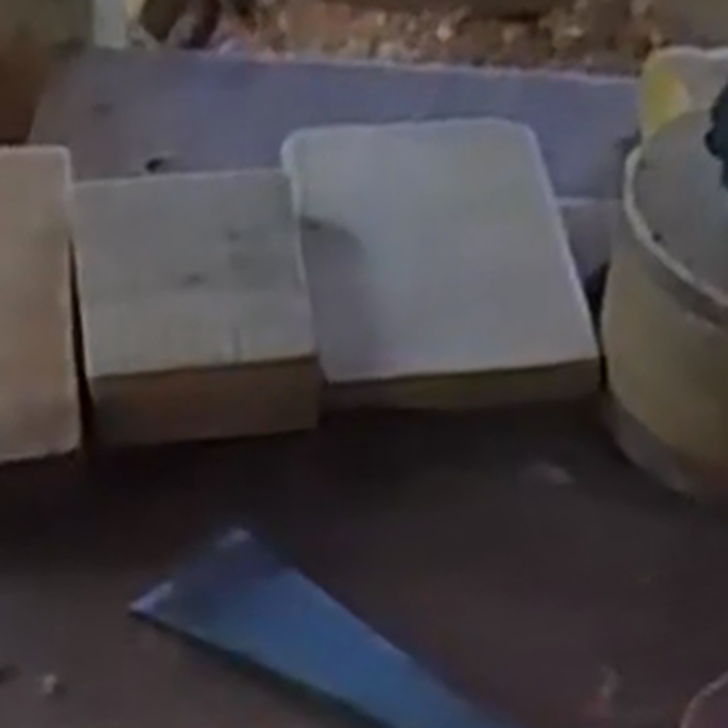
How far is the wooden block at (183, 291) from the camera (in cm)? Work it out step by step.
Edges: (197, 172), (197, 439)
Real size ≈ 7.9 cm
Apparent size = 439 - 172 = 267 px
Focal length ≈ 1770 px
Depth = focal length * real size / apparent size = 1770 * 7.9 / 267 = 52.4 cm
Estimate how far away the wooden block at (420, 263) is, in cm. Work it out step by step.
Edges: (283, 142), (594, 387)
Real size ≈ 12.5 cm
Apparent size = sqrt((594 - 283)^2 + (387 - 142)^2) = 396 px
Depth = focal length * real size / apparent size = 1770 * 12.5 / 396 = 55.9 cm
